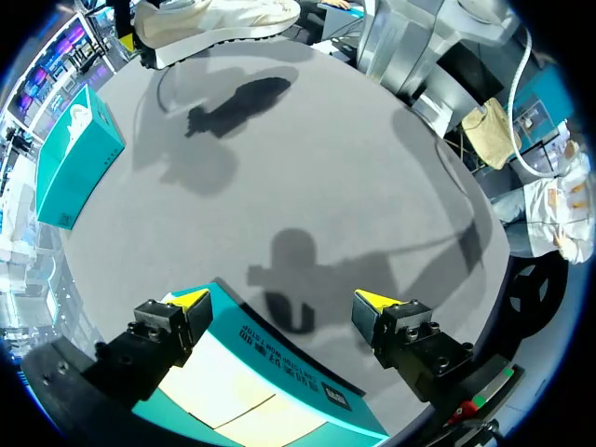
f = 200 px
Query: What depth would a depth sensor at the camera report for the surface at (x=273, y=84) in centimeters? Round it.
Result: 38
Query: Which one's further back, the surface at (x=420, y=78) or the surface at (x=380, y=194)?
Result: surface at (x=420, y=78)
Query: How far off is the surface at (x=307, y=366) from whoever took this picture in centimeters? Round it.
Result: 26
Query: camera to the surface at (x=201, y=124) distance pls
Measure in centimeters. Round it.
Result: 35
Query: depth from camera for the surface at (x=213, y=85)
Measure in centimeters. Round it.
Result: 38
Query: If you measured straight from the surface at (x=201, y=124) to the surface at (x=207, y=177) with a ruler, what would you get in centimeters? Round it.
Result: 14
